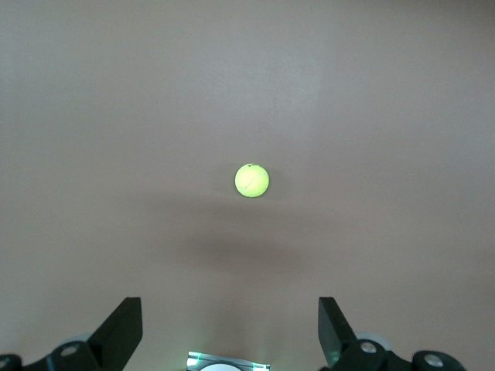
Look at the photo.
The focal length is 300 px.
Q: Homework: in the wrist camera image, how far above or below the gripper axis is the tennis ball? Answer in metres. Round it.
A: Up: 0.05 m
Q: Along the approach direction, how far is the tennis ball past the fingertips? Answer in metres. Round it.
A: Approximately 0.42 m
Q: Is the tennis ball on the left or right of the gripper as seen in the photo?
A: Right
